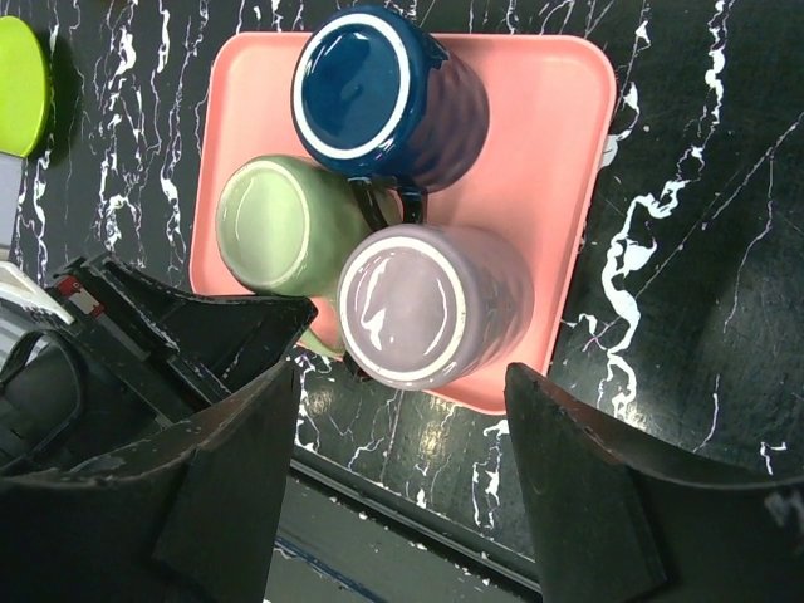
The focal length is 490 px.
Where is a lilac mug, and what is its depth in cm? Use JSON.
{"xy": [434, 304], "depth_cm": 23.2}
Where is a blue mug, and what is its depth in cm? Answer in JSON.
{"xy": [390, 109], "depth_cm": 23.5}
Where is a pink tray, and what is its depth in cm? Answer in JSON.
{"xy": [525, 191], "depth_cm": 29.1}
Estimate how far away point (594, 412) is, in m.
0.101
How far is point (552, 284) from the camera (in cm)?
28.8
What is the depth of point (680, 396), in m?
0.264
